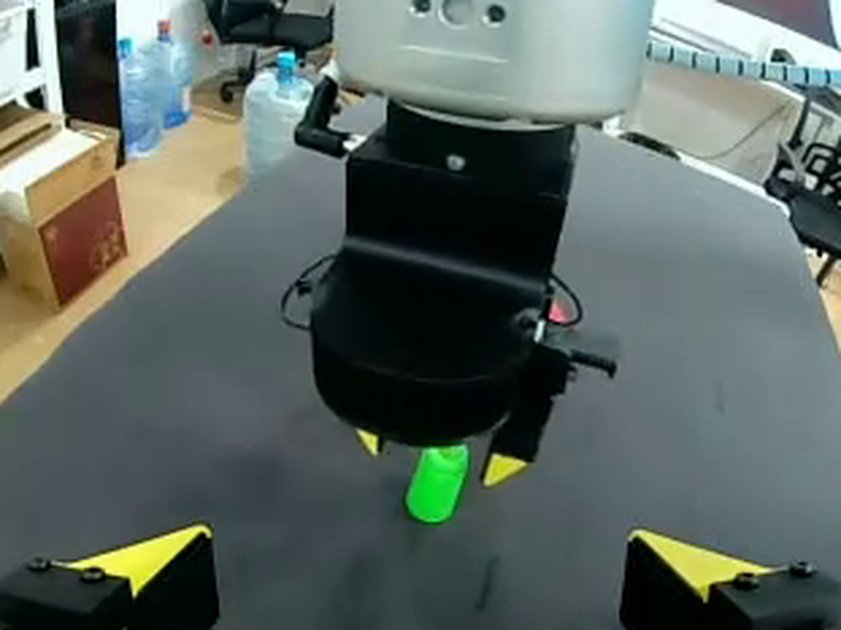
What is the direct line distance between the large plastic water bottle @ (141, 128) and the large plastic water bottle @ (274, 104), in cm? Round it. 74
